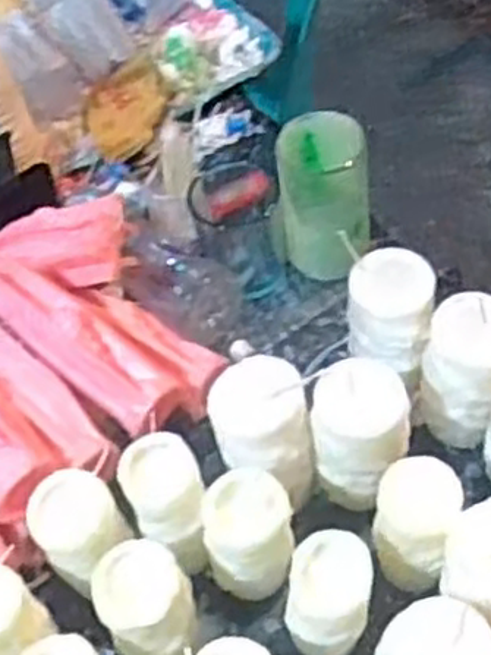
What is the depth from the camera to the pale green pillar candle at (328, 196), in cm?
77.9
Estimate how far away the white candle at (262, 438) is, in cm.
65.7
